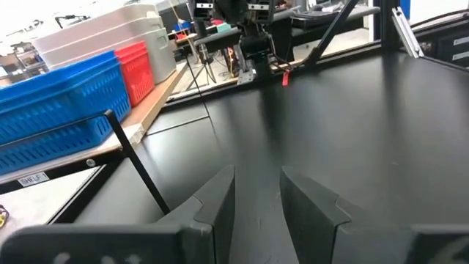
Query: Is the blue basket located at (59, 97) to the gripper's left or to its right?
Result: Confirmed: left.
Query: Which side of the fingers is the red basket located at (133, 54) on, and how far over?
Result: 17.0 cm to the left, roughly.
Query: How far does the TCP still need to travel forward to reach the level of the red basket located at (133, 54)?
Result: 28.5 cm ahead.
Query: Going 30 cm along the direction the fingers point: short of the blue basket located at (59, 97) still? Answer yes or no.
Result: No.
